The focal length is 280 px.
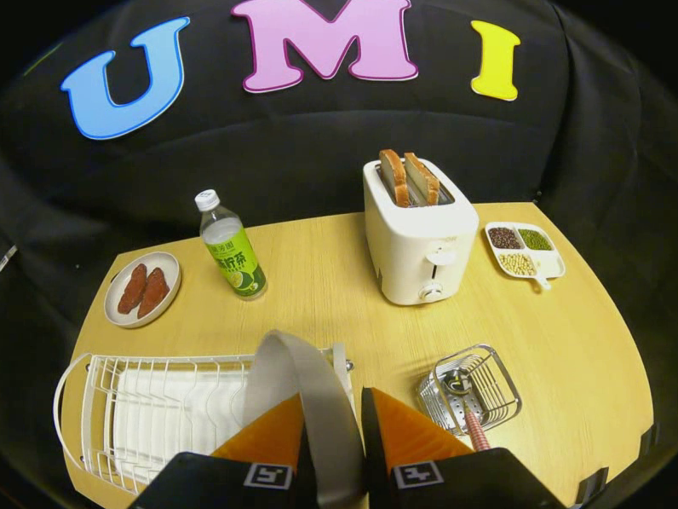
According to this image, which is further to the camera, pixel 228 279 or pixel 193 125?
pixel 193 125

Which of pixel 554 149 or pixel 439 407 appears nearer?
pixel 439 407

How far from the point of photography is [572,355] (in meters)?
0.28

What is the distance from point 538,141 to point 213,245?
884 mm

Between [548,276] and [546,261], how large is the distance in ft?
0.14

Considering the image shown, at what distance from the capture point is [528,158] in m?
0.65

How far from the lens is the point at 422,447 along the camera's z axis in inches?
2.85

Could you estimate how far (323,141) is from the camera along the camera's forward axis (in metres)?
0.53

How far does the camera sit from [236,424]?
262mm

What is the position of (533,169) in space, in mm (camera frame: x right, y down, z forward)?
(598, -325, 677)

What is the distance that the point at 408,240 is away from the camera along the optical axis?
302 mm

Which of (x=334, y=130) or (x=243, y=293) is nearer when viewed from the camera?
(x=243, y=293)

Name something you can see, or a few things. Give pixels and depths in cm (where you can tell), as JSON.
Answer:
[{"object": "green-labelled bottle", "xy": [232, 248], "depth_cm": 33.7}, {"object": "wooden table", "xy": [576, 366]}, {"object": "plate", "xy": [303, 391]}, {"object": "small wire basket", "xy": [470, 387]}, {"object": "white dish rack", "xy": [132, 407], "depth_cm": 26.1}, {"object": "toaster", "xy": [421, 242], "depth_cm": 30.3}]

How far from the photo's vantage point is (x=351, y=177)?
1.971 feet

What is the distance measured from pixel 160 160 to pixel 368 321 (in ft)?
1.74

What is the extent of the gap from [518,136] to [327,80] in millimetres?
533

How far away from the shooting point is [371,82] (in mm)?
449

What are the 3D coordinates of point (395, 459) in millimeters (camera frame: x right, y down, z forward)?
(19, 76, 66)
